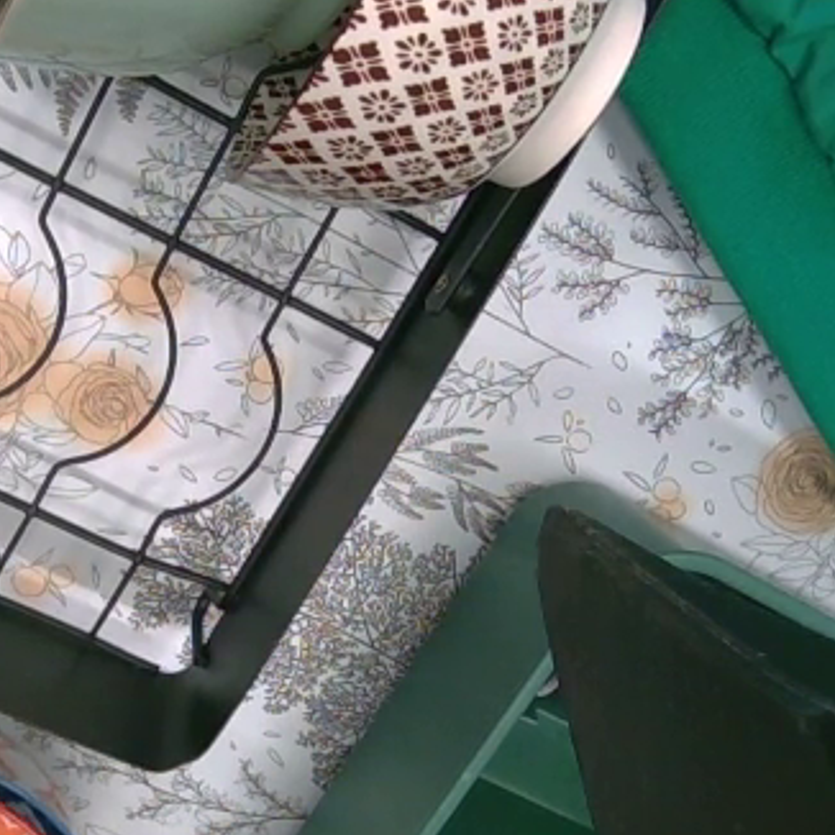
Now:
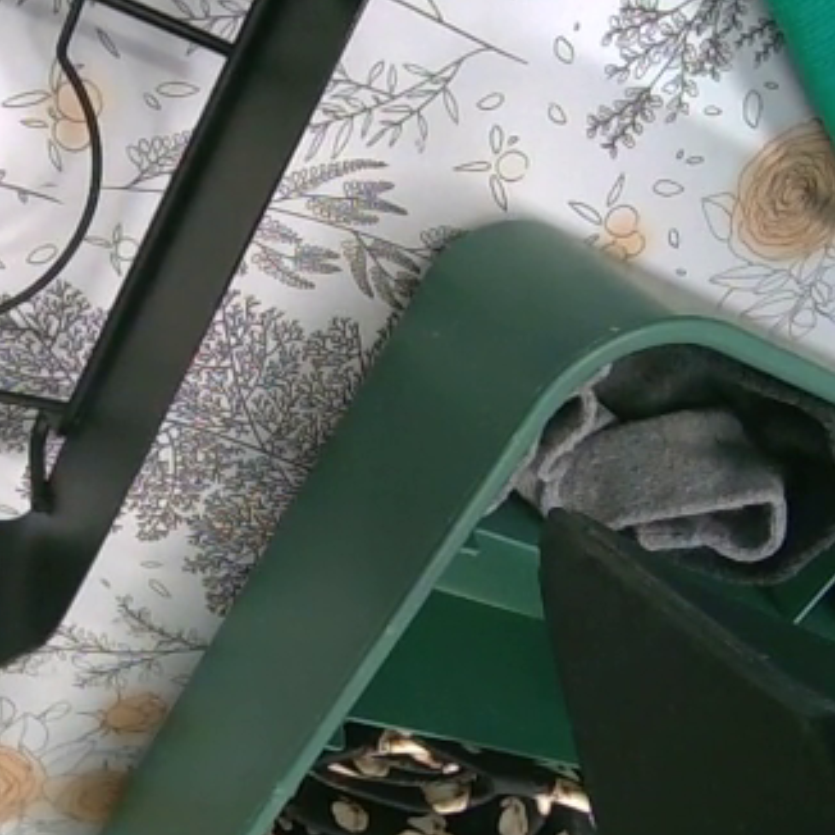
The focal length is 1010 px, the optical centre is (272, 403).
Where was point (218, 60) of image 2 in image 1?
[368, 350]
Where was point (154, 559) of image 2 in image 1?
[275, 730]
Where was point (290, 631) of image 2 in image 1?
[384, 789]
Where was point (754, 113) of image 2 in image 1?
[769, 417]
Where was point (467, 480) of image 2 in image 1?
[529, 660]
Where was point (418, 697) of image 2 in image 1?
out of view
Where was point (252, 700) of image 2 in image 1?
out of view
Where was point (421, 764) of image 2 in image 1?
out of view
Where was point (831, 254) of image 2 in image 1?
out of view
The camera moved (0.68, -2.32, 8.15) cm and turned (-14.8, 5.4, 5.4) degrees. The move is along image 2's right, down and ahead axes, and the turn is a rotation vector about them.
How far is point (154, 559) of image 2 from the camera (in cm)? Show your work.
Match in image 1: (275, 730)
Lens distortion: small
Without the rotation = (275, 730) rotated by (14.8, -5.4, -5.4) degrees = (199, 462)
Parallax in y = 462 - 559 = -97 px
Pixels from centre = 462 - 403 = 59 px
Depth = (focal length * move down - pixels from centre * move ahead) / parallax = (1010 * (-2.32) - 59 * 8.15) / (-97) = (-2343.2 - 480.85) / (-97) = -2824.05 / (-97) = 29.1 cm
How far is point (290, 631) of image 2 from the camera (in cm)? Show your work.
Match in image 1: (384, 789)
Lens distortion: small
Without the rotation = (384, 789) rotated by (14.8, -5.4, -5.4) degrees = (306, 503)
Parallax in y = 503 - 631 = -128 px
Pixels from centre = 503 - 403 = 100 px
Depth = (focal length * move down - pixels from centre * move ahead) / parallax = (1010 * (-2.32) - 100 * 8.15) / (-128) = (-2343.2 - 815) / (-128) = -3158.2 / (-128) = 24.7 cm
